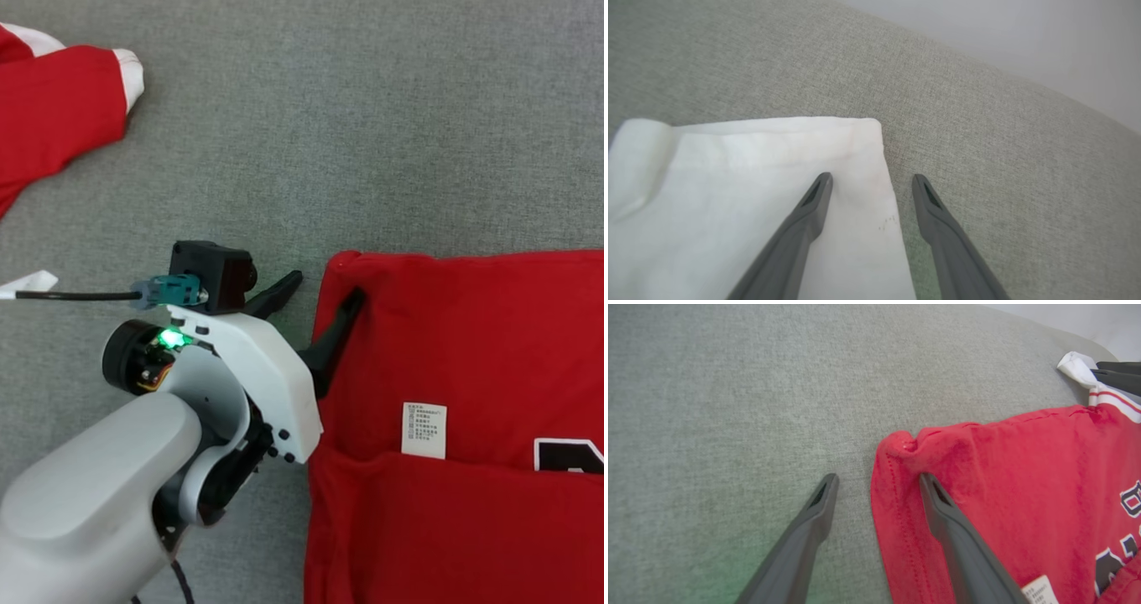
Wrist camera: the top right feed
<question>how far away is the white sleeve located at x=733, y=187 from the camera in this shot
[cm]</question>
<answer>9.9 centimetres</answer>
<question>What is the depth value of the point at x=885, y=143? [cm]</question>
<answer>13.0 centimetres</answer>
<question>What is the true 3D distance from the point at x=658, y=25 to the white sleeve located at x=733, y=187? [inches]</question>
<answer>5.2 inches</answer>
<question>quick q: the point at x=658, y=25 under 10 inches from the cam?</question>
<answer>Yes</answer>
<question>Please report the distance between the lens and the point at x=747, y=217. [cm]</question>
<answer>9.4 centimetres</answer>
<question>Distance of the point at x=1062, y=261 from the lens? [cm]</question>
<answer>13.3 centimetres</answer>
